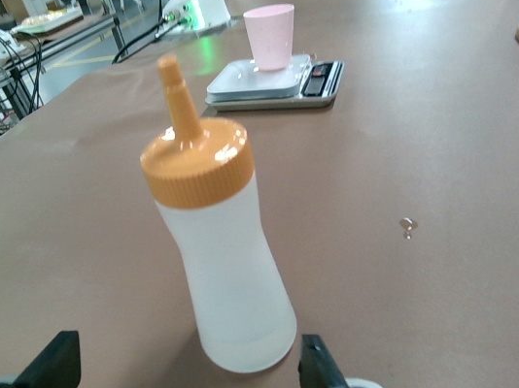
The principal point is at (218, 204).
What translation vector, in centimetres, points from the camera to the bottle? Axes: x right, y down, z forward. -0.8, -1.7, 16.1
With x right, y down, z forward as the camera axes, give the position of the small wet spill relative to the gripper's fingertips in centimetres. 17.7, -4.2, 16.4
